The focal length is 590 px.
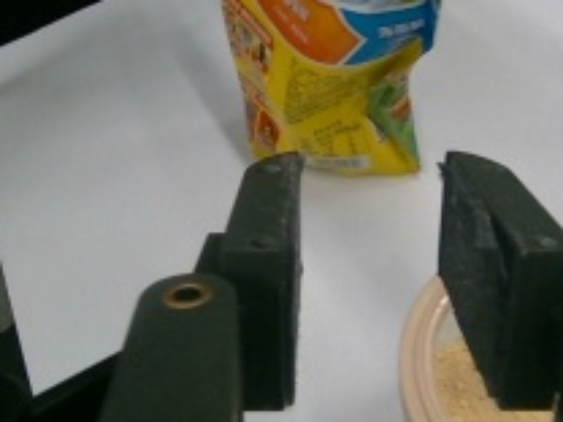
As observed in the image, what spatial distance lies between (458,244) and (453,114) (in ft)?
0.831

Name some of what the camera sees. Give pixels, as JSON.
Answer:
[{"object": "cup", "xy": [472, 404]}]

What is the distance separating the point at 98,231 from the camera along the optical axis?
34.0cm

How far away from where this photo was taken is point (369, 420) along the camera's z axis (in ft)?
0.812

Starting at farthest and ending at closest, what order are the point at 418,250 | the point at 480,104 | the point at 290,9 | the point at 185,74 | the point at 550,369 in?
the point at 185,74 → the point at 480,104 → the point at 418,250 → the point at 290,9 → the point at 550,369

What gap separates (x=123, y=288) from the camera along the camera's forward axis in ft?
1.031

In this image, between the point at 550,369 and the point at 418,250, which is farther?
the point at 418,250

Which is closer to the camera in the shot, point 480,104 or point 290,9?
point 290,9

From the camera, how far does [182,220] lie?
0.330 meters

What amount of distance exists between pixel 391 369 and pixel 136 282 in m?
0.139

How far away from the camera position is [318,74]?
0.246 meters

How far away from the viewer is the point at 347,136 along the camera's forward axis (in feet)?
0.940

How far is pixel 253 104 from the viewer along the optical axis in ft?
1.013

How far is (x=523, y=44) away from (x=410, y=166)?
12.1cm

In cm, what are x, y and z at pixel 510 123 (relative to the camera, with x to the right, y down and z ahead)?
(12.8, -4.9, 31.7)

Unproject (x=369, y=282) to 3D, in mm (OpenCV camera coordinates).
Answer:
(43, 34, 283)

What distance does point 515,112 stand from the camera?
12.62 inches

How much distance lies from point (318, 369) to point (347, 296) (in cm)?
3.7
